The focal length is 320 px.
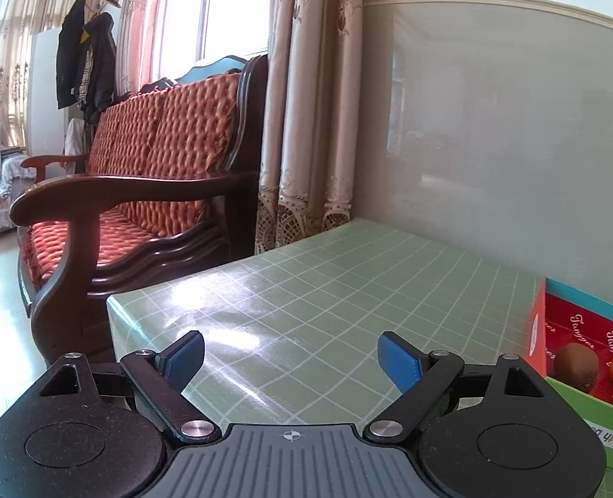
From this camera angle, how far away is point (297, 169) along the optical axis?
0.659 m

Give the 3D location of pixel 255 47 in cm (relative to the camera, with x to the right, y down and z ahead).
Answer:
(-16.7, -70.4, 95.0)

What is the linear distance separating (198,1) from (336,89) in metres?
1.099

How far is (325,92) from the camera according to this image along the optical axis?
63.5 centimetres

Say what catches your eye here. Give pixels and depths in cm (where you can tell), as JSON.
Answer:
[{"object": "kiwi", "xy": [578, 366]}, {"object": "green checked tablecloth", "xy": [335, 288], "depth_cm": 38.6}, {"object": "box", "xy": [538, 327], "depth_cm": 24.7}]

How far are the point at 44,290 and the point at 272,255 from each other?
1.540 feet

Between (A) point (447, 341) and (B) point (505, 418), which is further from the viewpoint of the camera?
(A) point (447, 341)

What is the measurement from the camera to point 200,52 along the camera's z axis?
3.803ft

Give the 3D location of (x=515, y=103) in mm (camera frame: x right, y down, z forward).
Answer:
(398, -277, 468)

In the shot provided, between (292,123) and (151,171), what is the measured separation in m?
0.621

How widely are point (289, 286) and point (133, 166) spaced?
3.409ft

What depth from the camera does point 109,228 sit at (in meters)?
0.912

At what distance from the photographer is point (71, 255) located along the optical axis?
1.585ft

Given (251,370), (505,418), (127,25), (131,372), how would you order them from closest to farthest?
1. (505,418)
2. (131,372)
3. (251,370)
4. (127,25)

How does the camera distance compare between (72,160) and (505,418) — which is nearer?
(505,418)

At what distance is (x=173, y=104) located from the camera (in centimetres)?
96.4

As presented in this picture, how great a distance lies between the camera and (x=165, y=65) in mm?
1397

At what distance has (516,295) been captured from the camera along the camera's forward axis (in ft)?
1.329
